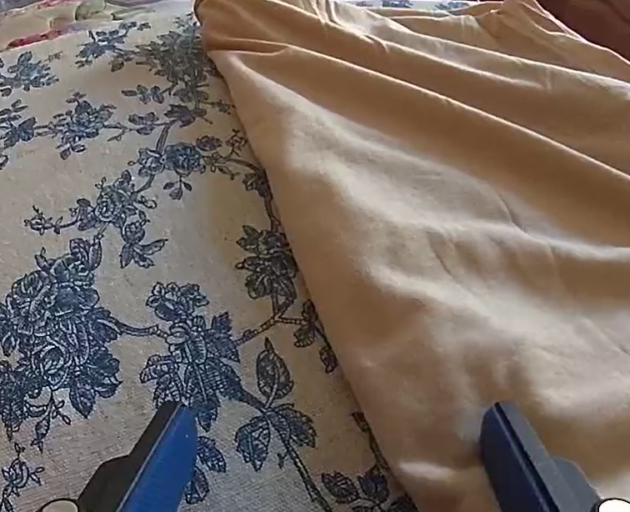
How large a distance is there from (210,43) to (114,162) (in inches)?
3.51

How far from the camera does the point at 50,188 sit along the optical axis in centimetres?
18.6

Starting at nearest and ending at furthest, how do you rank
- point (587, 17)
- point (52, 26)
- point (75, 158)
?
point (75, 158), point (52, 26), point (587, 17)

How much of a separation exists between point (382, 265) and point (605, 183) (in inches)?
3.84

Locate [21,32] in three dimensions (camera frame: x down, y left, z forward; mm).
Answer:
(-483, 628, 895)

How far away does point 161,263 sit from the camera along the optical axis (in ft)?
0.542

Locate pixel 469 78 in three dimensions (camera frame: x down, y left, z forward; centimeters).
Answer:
(-8.1, -6.9, 21.7)

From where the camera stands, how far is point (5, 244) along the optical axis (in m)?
0.164

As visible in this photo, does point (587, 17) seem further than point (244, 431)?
Yes

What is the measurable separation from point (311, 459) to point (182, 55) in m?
0.230

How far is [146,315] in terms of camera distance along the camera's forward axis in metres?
0.150

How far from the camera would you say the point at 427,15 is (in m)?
0.298

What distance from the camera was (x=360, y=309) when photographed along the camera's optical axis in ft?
0.464

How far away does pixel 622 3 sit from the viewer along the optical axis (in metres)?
1.046

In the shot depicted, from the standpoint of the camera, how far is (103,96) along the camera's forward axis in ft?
0.774

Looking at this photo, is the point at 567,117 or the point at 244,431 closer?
the point at 244,431

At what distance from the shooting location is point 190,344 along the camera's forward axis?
0.145 m

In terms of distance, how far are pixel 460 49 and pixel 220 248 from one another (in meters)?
0.164

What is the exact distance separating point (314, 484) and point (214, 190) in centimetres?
11.5

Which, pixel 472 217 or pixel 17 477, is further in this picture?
pixel 472 217

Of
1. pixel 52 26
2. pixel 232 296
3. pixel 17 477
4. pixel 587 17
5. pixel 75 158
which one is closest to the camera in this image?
pixel 17 477

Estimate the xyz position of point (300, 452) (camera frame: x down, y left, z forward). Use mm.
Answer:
(50, 4, 126)

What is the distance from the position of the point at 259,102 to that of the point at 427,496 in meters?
0.165
